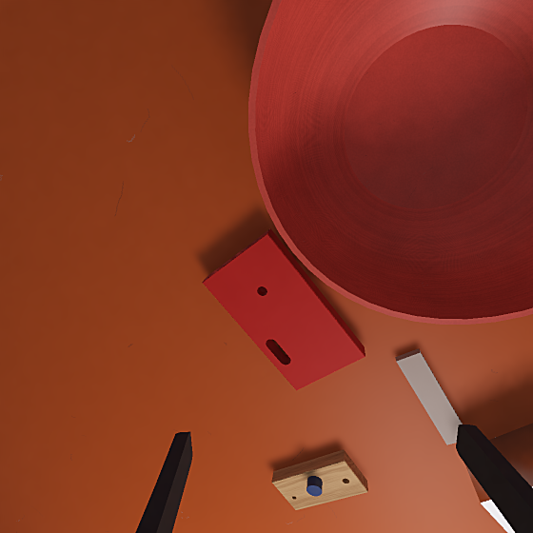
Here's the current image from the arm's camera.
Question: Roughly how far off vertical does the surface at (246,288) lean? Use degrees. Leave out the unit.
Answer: 90

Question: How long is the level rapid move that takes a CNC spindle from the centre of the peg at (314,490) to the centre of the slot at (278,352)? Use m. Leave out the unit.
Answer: 0.134

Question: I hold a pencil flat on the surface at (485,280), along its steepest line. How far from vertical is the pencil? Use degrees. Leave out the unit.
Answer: 21

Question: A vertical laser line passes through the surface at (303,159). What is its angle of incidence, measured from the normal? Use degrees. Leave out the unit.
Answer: 49

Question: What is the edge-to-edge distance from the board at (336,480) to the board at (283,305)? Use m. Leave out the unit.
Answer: 0.078

